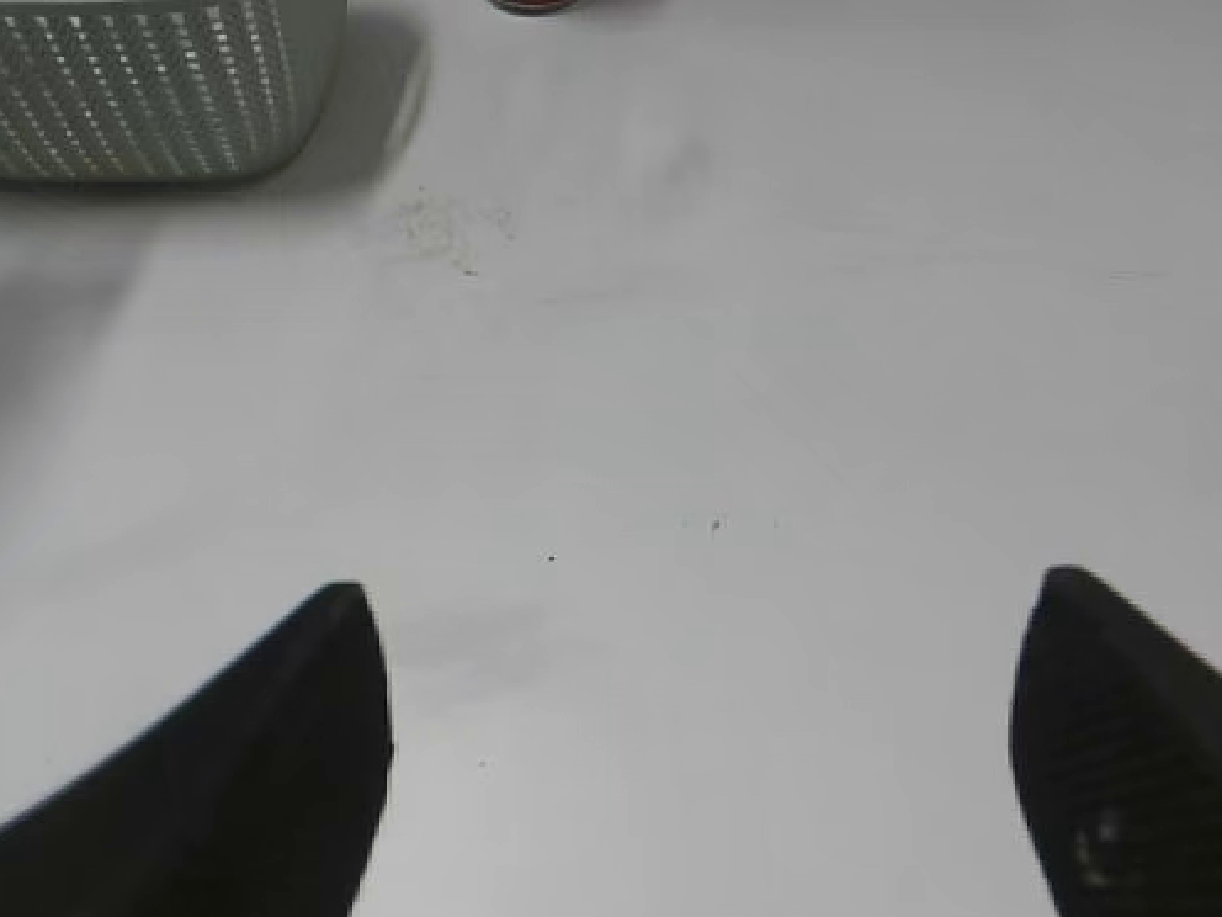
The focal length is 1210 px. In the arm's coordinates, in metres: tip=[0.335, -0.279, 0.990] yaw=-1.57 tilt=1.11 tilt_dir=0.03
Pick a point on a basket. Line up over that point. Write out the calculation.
Basket: pixel (131, 25)
Where the gripper would land: below the picture
Offset right in the picture ≈ -0.192 m
Offset up in the picture ≈ 0.302 m
Picture right, in the arm's axes = (cos(yaw), sin(yaw)) = (cos(-1.57), sin(-1.57)) = (0.001, -1.000)
Picture up, in the arm's axes = (-sin(yaw), cos(yaw)) = (1.000, 0.001)
Move = offset right × picture right + offset up × picture up = -0.192 × (0.001, -1.000) + 0.302 × (1.000, 0.001) = (0.302, 0.192) m
New position = tip + move = (0.335, -0.279) + (0.302, 0.192) = (0.637, -0.087) m
Distance to move = √(0.302² + 0.192²) = 0.358 m
Lined up before the move (within 0.02 m)? 0.358 ≥ 0.02, so no
